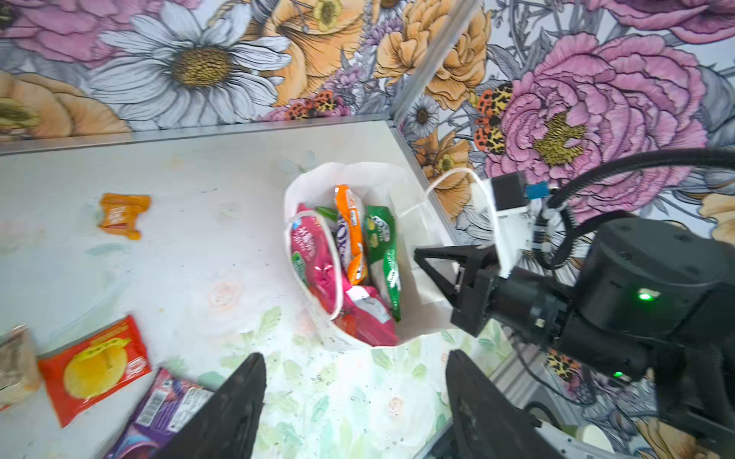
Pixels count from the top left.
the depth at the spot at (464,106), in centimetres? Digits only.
70.0

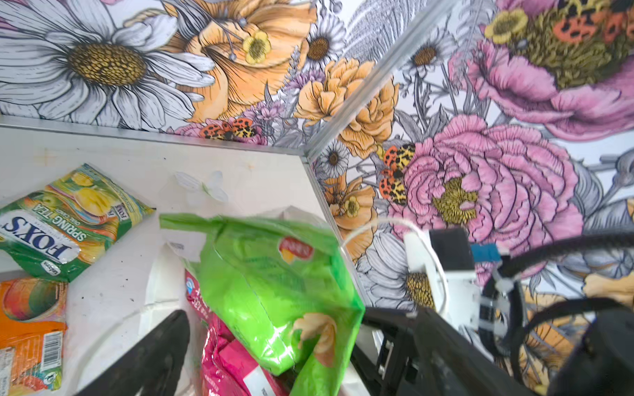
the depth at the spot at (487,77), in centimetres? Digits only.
50.3

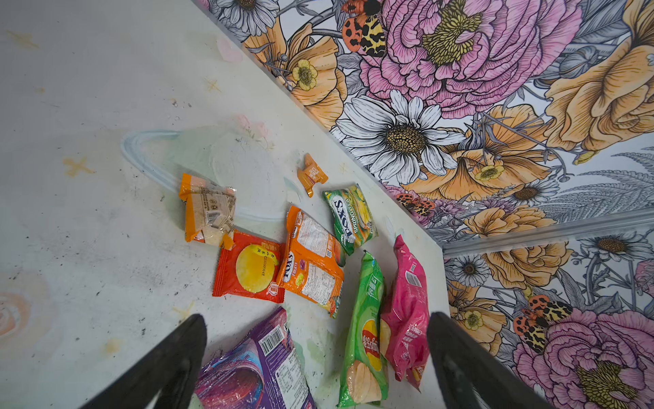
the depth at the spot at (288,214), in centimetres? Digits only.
40.2

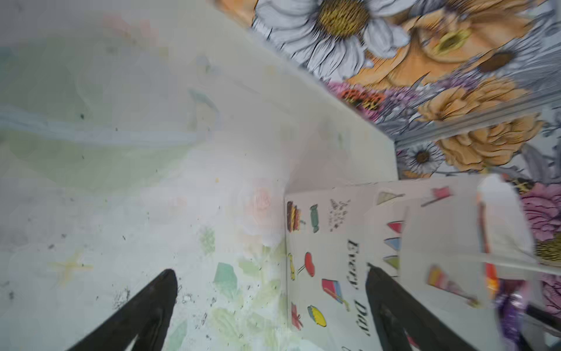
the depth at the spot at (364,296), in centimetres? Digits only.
20.1

